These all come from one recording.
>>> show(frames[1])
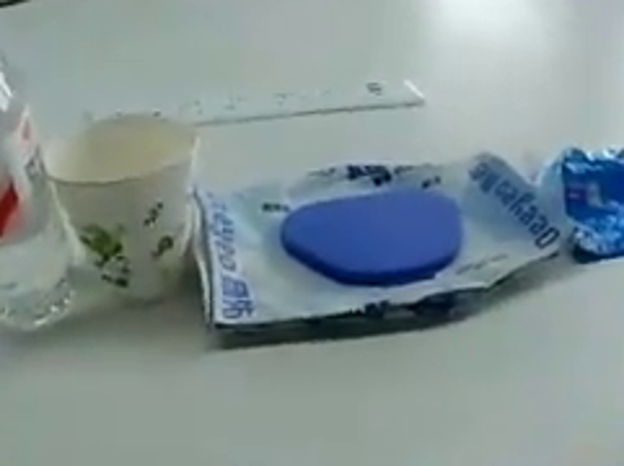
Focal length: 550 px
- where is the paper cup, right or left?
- left
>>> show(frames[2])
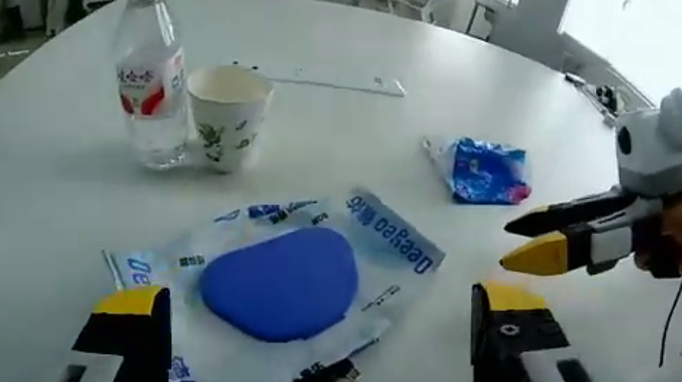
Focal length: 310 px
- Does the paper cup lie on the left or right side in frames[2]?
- left
